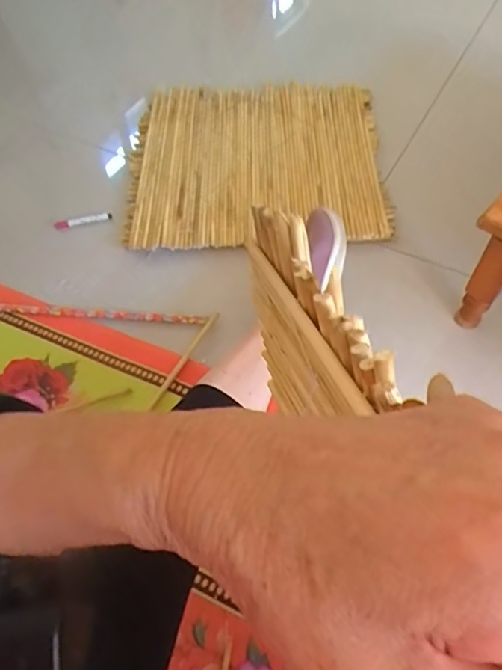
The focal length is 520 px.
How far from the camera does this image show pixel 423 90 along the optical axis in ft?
3.989

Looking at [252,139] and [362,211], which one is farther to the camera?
[252,139]

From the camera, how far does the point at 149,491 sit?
0.147 meters

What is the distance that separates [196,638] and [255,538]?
21.03 inches

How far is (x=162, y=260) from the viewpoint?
2.867 feet

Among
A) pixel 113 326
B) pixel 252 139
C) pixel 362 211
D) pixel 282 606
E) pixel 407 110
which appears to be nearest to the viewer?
pixel 282 606

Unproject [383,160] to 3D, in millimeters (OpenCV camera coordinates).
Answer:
(269, -354, 1047)

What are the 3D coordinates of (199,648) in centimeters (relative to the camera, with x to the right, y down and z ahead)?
(-5.7, 34.6, 56.9)

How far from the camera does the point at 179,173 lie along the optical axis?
3.157 feet

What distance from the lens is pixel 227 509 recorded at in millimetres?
133

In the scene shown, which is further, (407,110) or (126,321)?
(407,110)

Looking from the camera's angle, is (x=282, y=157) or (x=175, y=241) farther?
(x=282, y=157)

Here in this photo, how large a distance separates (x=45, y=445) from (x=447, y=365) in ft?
2.414

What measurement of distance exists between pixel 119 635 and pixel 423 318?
615 mm

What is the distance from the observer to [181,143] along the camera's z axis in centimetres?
101.0

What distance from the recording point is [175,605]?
44.5 cm

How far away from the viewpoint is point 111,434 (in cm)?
15.5

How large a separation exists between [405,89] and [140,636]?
125.6 cm

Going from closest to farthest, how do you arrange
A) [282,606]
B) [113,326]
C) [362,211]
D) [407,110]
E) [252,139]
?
[282,606]
[113,326]
[362,211]
[252,139]
[407,110]

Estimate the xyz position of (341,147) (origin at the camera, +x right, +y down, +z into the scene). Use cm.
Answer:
(17.8, -36.6, 100.9)

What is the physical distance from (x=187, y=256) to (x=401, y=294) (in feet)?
1.179

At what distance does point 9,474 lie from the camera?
162 millimetres

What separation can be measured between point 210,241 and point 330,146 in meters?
0.333
